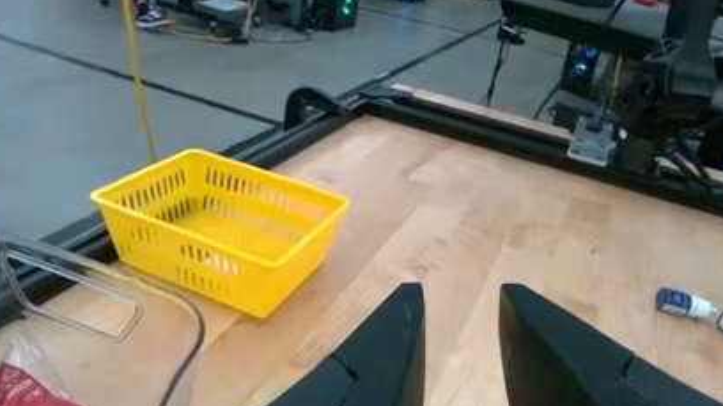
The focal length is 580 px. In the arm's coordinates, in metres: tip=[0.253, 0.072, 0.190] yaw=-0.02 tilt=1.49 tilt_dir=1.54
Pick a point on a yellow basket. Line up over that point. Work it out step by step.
Yellow basket: pixel (222, 226)
Spot straight below the gripper: below the picture
Offset right in the picture ≈ -0.139 m
Offset up in the picture ≈ 0.335 m
Picture right, in the arm's axes = (cos(yaw), sin(yaw)) = (cos(-0.02), sin(-0.02)) = (1.000, -0.020)
Picture up, in the arm's axes = (-sin(yaw), cos(yaw)) = (0.020, 1.000)
Move = offset right × picture right + offset up × picture up = -0.139 × (1.000, -0.020) + 0.335 × (0.020, 1.000) = (-0.132, 0.338) m
Target = tip + move = (0.253, 0.072) + (-0.132, 0.338) = (0.121, 0.410) m
Distance to move = √((-0.132)² + 0.338²) = 0.363 m
Lined up to begin with (within 0.02 m)? 0.363 ≥ 0.02, so no
